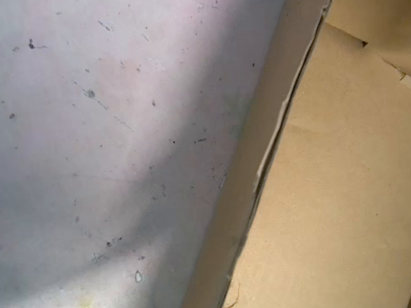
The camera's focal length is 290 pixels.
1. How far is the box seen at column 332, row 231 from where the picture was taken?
That's 16.4 centimetres.
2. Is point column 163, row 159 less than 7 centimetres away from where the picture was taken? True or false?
false
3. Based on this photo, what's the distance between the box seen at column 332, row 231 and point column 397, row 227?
I'd say 4.9 centimetres.
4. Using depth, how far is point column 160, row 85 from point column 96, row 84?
Straight line: 2.8 centimetres.
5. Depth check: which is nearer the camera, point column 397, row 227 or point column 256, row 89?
Point column 256, row 89, by the look of it.
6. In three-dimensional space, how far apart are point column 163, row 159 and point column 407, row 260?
The distance is about 17.0 centimetres.
